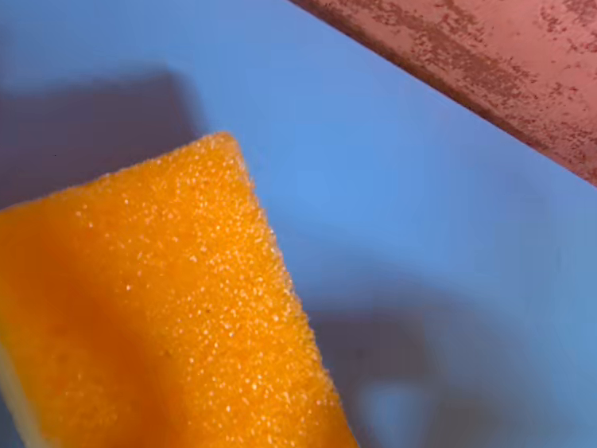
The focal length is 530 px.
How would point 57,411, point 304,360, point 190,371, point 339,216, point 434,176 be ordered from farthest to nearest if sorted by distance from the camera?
1. point 434,176
2. point 339,216
3. point 304,360
4. point 190,371
5. point 57,411

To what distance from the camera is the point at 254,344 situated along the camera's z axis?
0.123 m

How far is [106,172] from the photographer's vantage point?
0.127 metres

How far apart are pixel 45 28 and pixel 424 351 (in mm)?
157

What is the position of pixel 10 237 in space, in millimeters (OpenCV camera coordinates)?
(-53, 2, 90)

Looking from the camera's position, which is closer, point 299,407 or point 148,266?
point 148,266

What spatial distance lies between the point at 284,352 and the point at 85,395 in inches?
1.99

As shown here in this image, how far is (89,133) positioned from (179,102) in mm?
30

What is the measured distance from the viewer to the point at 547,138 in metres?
0.391

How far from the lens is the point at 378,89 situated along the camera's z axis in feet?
0.711

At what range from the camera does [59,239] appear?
0.096 meters

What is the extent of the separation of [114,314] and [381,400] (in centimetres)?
10.8

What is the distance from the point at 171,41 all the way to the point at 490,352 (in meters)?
0.166

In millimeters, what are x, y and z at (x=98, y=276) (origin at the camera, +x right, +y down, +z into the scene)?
(-40, 10, 100)

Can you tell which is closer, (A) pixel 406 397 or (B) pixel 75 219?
(B) pixel 75 219

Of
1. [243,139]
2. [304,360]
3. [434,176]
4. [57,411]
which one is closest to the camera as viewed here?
[57,411]

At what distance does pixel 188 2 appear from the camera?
158mm

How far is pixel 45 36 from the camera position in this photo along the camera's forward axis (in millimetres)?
122

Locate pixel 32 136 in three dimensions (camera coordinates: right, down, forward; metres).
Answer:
(-0.062, -0.019, 0.115)

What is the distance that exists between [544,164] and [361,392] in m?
0.176

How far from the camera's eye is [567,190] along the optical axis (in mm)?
314

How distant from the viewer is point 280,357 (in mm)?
128

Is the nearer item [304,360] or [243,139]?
[304,360]
